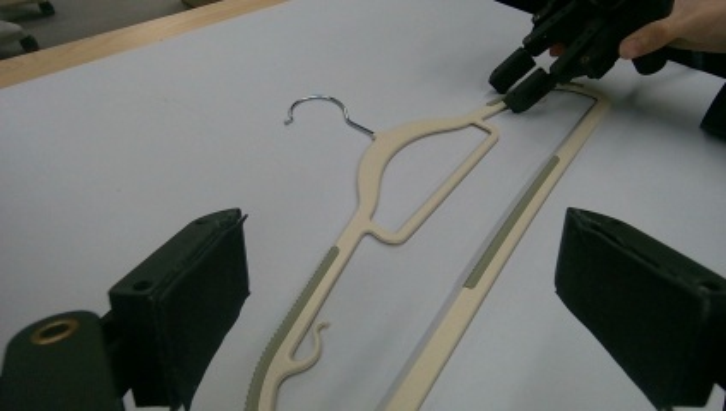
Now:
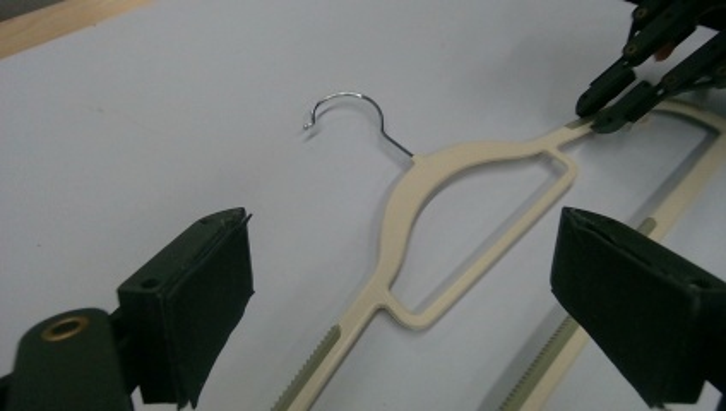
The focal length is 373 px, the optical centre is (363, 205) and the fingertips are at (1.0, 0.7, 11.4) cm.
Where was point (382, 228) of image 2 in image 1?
[358, 182]
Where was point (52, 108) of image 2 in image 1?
[125, 97]
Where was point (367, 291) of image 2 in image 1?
[354, 222]
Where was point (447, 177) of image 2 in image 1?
[402, 145]
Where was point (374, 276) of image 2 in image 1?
[358, 212]
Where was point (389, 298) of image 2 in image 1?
[372, 225]
